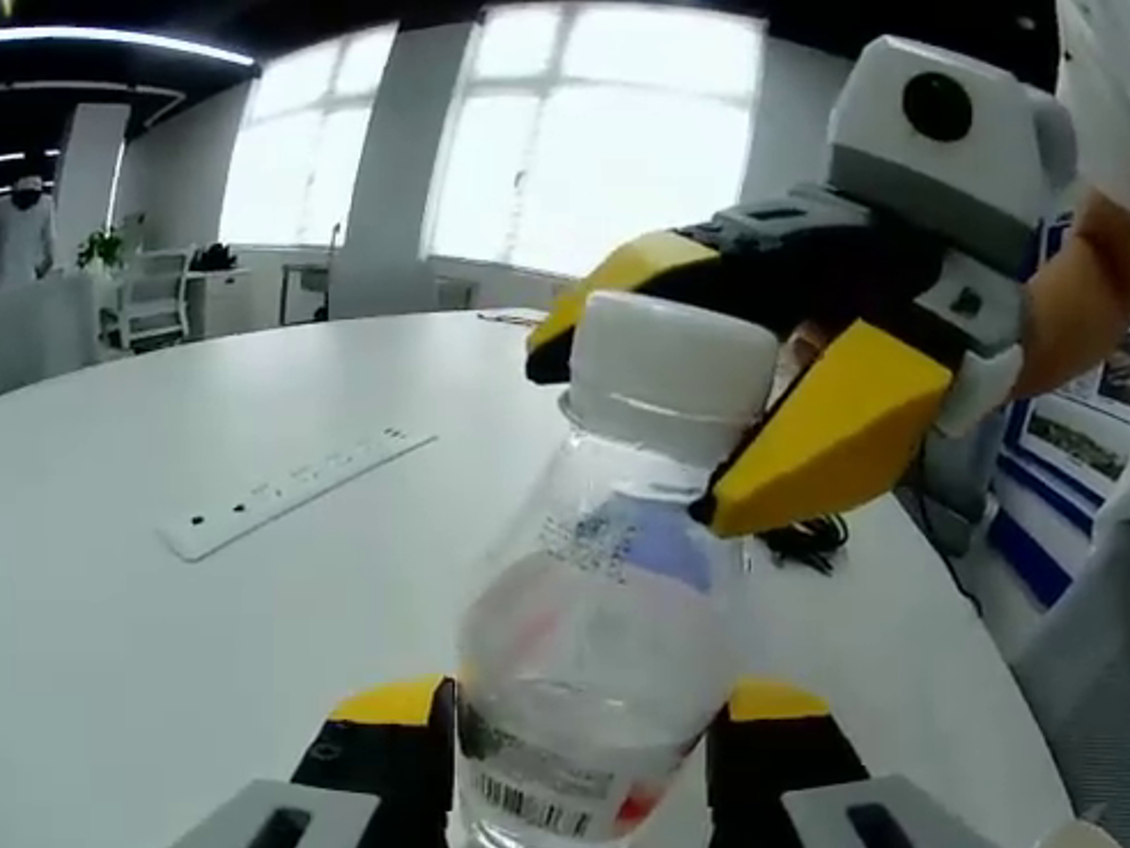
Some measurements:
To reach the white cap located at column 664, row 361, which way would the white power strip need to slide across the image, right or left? right
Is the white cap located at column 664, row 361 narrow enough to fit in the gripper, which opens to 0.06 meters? yes
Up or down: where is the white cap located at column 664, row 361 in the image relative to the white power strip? up
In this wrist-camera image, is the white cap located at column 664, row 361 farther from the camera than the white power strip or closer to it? closer
